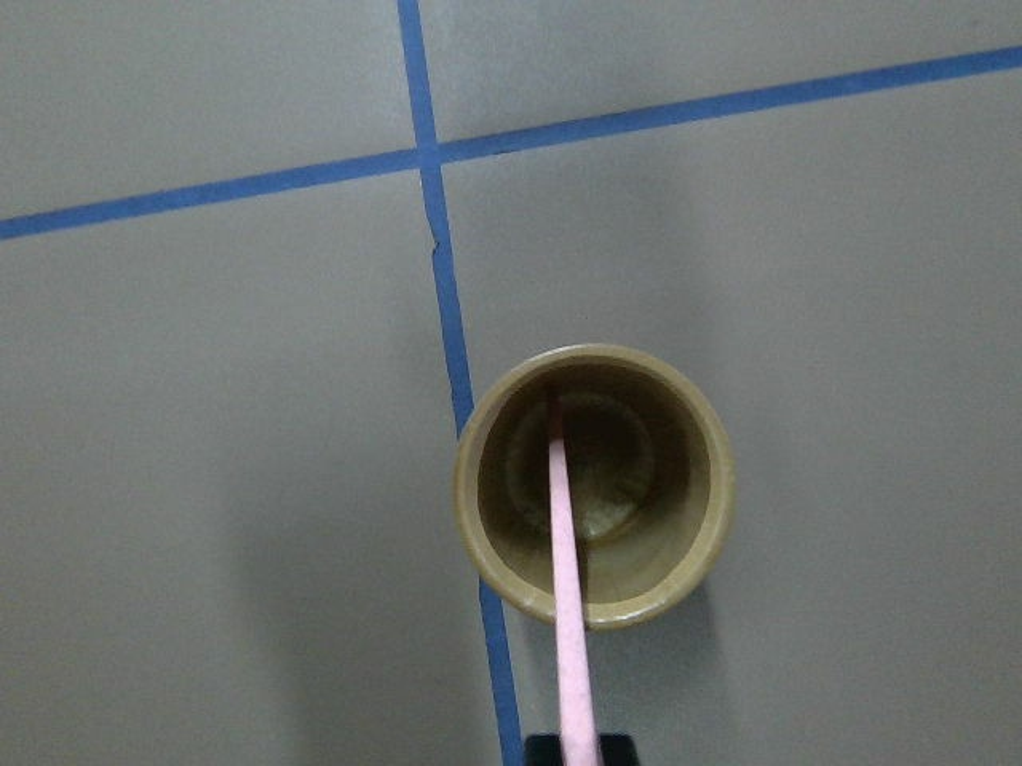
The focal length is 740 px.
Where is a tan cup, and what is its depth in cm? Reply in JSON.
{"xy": [650, 463], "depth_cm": 29.9}
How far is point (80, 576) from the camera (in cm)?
35.2
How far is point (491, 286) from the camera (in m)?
0.35
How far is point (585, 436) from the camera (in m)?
0.31
